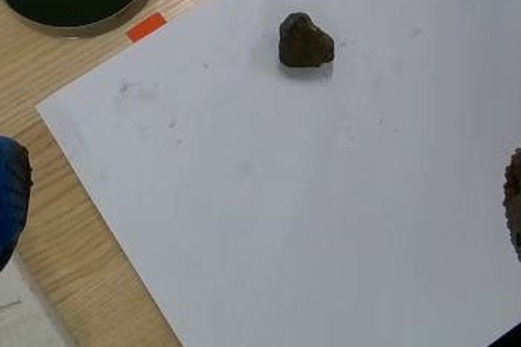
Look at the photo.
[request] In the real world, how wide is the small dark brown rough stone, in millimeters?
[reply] 25 mm
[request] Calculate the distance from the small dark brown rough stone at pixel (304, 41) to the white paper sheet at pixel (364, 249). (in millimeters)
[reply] 100 mm
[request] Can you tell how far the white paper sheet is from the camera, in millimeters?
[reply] 267 mm
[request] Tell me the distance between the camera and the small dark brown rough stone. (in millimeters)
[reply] 273 mm
